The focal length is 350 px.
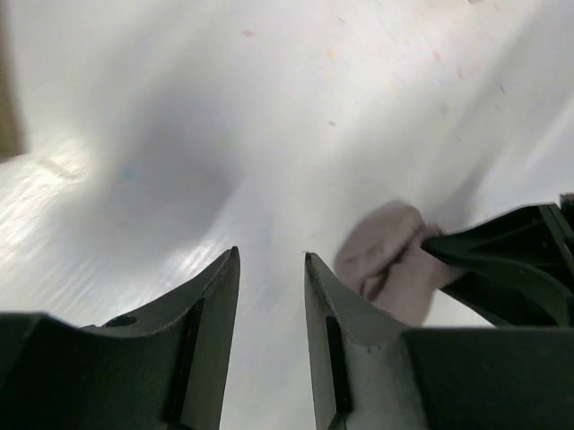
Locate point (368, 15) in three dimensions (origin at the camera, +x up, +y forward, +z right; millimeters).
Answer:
(132, 227, 54)

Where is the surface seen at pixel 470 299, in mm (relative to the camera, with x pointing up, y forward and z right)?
(-56, 235, 125)

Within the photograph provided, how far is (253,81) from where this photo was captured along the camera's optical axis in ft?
0.667

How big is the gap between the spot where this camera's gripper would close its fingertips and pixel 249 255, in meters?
0.076

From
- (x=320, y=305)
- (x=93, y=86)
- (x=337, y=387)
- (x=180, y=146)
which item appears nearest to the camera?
(x=337, y=387)

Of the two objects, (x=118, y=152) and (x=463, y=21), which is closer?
(x=118, y=152)

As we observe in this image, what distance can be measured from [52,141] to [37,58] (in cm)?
3.7

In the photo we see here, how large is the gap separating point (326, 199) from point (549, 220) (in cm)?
13.2

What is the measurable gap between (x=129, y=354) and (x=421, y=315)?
0.233 meters

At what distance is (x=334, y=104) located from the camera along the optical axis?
22.9 cm

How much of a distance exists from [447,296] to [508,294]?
91 millimetres

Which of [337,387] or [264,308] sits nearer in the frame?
[337,387]

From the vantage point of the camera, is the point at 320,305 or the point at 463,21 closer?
the point at 320,305

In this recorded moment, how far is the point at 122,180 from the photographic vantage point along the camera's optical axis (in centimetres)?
18.4

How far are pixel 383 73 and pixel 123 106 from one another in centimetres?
16.8

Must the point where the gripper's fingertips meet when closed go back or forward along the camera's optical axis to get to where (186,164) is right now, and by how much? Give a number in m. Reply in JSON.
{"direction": "forward", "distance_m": 0.047}

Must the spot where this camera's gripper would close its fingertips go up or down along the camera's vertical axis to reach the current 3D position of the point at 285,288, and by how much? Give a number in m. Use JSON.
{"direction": "down", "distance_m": 0.031}

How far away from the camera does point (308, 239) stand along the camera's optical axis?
0.239 meters

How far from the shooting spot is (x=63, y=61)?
16.3 centimetres

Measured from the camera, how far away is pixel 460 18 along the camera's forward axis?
0.260 m

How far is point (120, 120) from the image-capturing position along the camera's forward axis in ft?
0.585

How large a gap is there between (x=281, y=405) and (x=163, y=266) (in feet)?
0.459

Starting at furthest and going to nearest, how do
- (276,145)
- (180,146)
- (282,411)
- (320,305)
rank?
(282,411)
(276,145)
(180,146)
(320,305)

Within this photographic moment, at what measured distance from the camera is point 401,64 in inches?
9.65

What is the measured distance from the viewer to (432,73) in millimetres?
259

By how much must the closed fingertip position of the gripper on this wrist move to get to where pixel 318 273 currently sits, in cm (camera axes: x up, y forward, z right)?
(-0.1, -3.6, 1.7)

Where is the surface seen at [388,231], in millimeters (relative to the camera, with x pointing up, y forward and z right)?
(-10, 257, 75)
